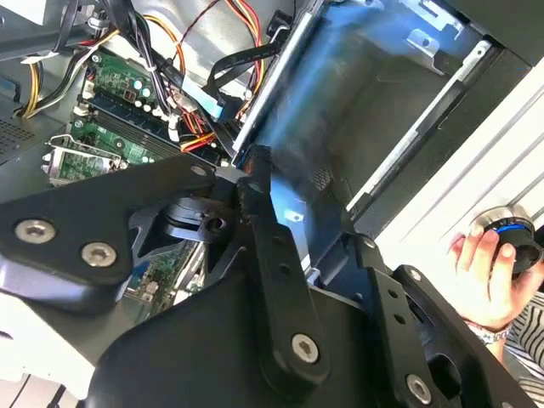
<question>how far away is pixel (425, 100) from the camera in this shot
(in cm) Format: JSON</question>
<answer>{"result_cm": 18.2}</answer>
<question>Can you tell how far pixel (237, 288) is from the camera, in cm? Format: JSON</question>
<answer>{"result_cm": 7.7}</answer>
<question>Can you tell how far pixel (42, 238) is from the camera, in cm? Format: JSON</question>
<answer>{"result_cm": 6.2}</answer>
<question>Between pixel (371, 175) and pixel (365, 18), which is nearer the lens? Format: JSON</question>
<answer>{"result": "pixel (365, 18)"}</answer>
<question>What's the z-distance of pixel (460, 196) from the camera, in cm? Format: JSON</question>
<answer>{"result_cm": 39.6}</answer>
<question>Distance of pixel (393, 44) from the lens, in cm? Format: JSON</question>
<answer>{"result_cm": 17.2}</answer>
